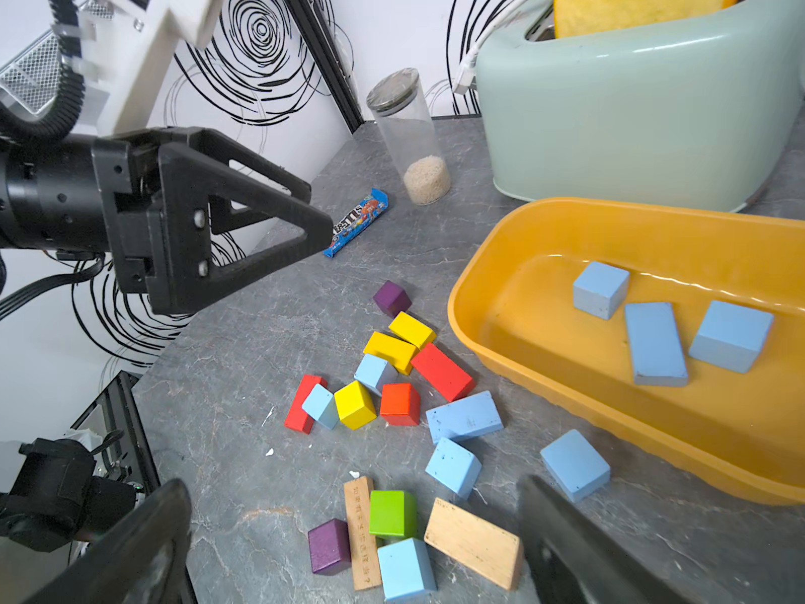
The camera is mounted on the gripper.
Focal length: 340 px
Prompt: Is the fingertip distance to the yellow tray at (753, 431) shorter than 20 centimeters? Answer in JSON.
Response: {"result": false}

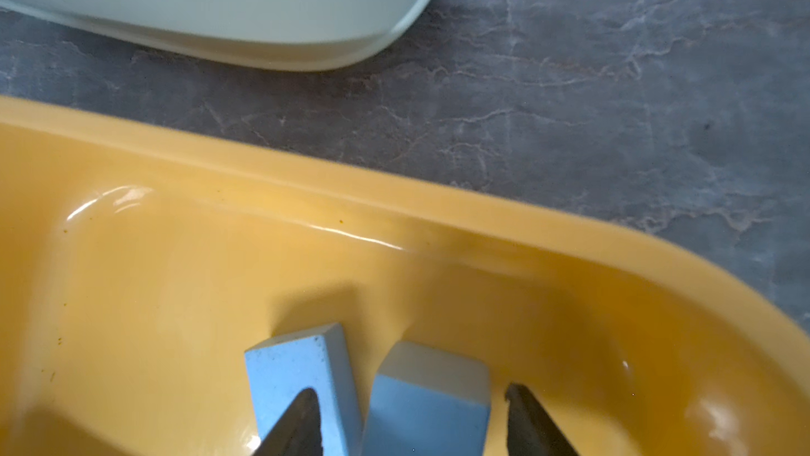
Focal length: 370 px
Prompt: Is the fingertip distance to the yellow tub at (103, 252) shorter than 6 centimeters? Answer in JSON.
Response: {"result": false}

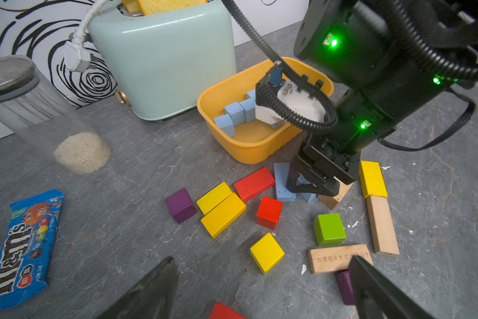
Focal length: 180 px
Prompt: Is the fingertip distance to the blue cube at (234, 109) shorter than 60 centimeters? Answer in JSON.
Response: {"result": true}

